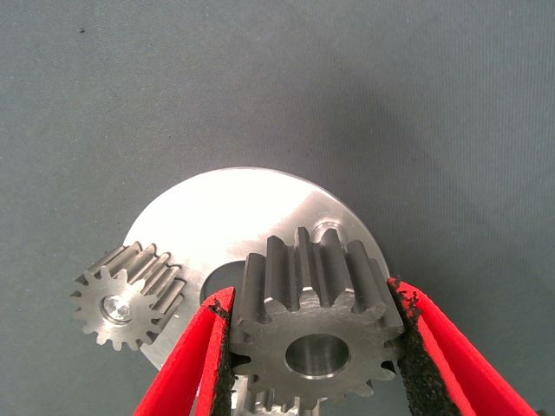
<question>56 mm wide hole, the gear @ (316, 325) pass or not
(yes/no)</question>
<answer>Yes.</answer>
